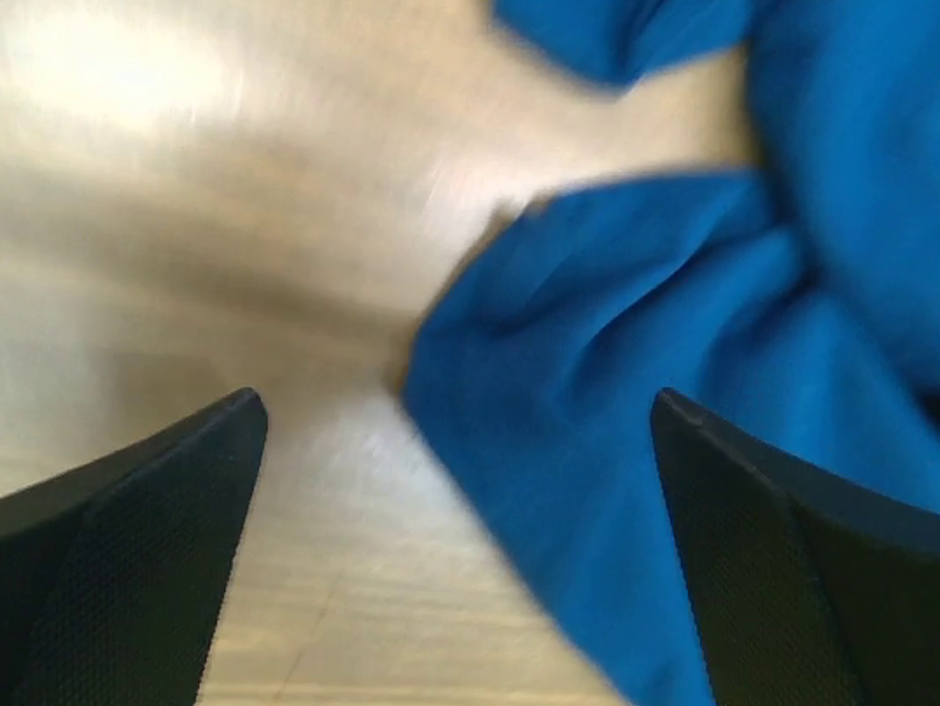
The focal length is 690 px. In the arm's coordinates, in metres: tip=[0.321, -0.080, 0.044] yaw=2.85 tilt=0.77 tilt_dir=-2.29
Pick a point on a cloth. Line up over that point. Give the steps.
Cloth: pixel (837, 296)
Spot straight below the gripper: (413, 369)
Gap right in the picture ≈ 0.129 m
Gap up in the picture ≈ 0.014 m
Picture right, in the arm's axes = (cos(yaw), sin(yaw)) = (cos(2.85), sin(2.85)) = (-0.958, 0.287)
Picture up, in the arm's axes = (-sin(yaw), cos(yaw)) = (-0.287, -0.958)
Move = gap right × picture right + gap up × picture up = 0.129 × (-0.958, 0.287) + 0.014 × (-0.287, -0.958) = (-0.128, 0.024) m
Target = tip + move = (0.321, -0.080) + (-0.128, 0.024) = (0.193, -0.056) m
Length of the move = √((-0.128)² + 0.024²) = 0.130 m
Lined up before the move (within 0.02 m)? 0.130 ≥ 0.02, so no
